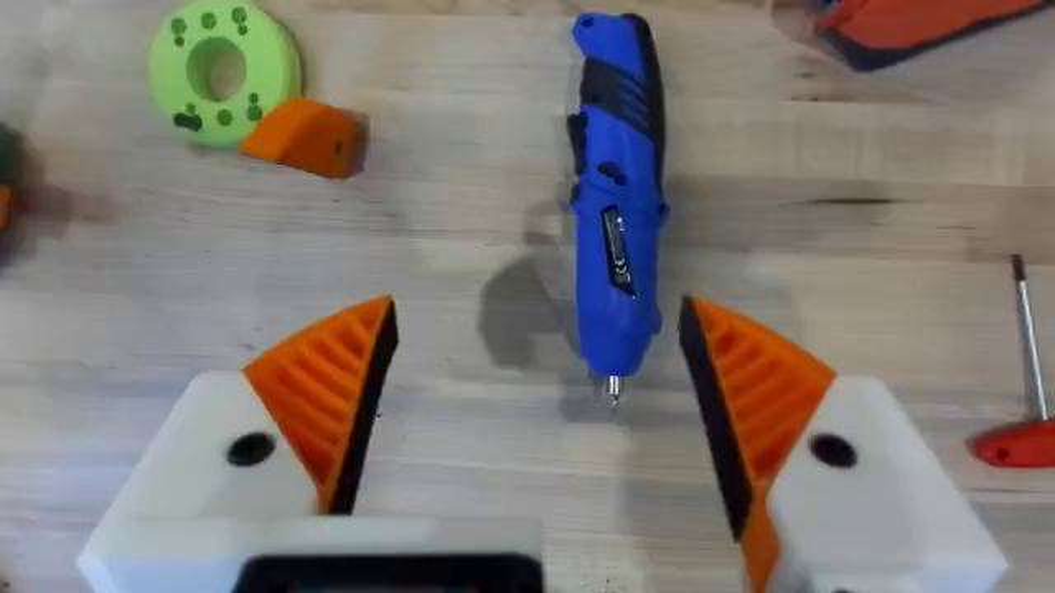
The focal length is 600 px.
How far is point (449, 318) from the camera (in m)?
0.383
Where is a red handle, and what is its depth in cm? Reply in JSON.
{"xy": [1016, 445], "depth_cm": 35.3}
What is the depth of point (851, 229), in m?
0.362
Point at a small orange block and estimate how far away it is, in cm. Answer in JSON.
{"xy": [305, 137], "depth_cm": 31.3}
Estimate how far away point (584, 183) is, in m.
0.335
